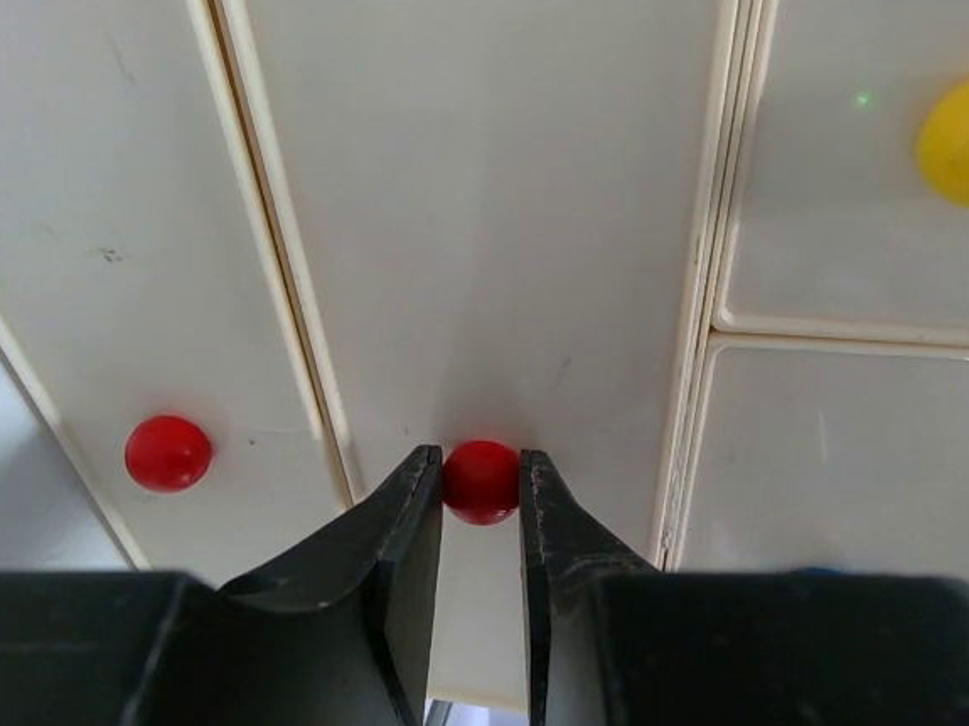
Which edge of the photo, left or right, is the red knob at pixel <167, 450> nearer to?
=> Left
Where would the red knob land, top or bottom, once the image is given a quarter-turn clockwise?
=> Top
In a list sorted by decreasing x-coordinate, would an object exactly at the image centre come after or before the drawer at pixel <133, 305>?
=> Before
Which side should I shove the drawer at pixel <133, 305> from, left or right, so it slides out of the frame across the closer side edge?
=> Right
